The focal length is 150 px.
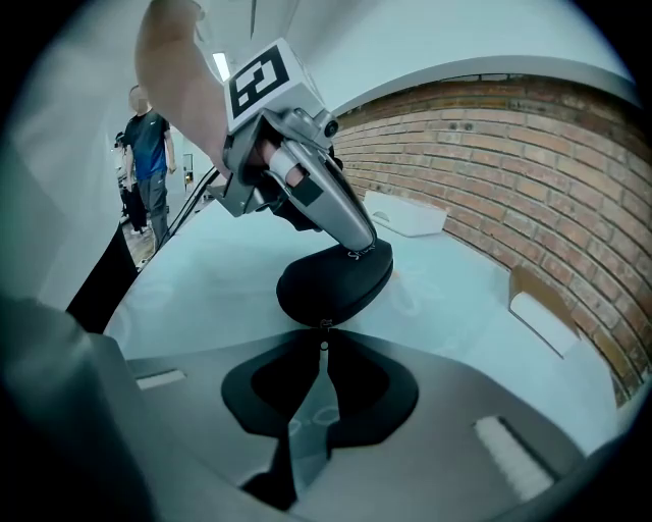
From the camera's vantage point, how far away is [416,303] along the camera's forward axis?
0.570 feet

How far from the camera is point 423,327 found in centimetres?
14.2

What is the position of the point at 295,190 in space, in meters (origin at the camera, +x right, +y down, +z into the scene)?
(-0.024, -0.050, 0.110)

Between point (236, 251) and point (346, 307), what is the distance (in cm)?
19.7

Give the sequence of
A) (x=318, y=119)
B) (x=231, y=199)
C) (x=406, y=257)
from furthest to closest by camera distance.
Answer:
(x=406, y=257) → (x=231, y=199) → (x=318, y=119)

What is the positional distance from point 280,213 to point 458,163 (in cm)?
70.3

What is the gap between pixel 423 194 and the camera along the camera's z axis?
0.62 m

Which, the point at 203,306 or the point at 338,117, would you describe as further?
the point at 338,117

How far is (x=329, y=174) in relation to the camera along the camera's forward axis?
0.12 m

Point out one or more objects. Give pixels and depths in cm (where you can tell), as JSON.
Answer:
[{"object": "case", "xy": [330, 286], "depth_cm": 13.0}, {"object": "person", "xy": [148, 153]}, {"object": "brick wall", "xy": [529, 143]}]

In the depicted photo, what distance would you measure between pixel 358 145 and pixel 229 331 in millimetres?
1304

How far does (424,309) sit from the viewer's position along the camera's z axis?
0.543ft

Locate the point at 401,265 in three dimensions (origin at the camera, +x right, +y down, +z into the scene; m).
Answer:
(0.129, 0.015, 0.252)

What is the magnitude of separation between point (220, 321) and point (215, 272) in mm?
82

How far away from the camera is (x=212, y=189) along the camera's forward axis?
0.14 m

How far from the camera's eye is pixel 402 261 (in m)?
0.27

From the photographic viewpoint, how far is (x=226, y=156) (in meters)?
0.10
